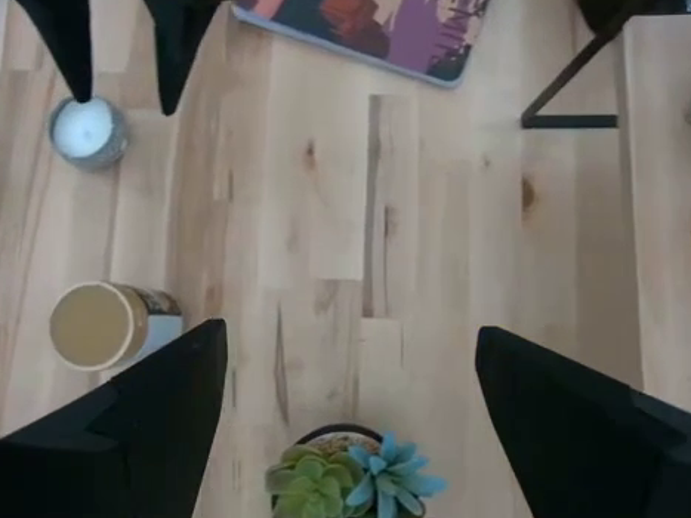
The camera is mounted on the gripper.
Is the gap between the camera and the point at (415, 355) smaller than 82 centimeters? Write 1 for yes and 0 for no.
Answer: 1
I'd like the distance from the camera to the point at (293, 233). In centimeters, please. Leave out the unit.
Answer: 41.4
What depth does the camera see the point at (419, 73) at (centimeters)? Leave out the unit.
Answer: 42.4
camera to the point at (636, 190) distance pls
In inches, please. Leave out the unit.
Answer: 10.6
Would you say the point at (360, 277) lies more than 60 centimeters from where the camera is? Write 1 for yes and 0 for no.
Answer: 0
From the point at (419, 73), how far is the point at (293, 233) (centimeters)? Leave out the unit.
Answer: 17.7
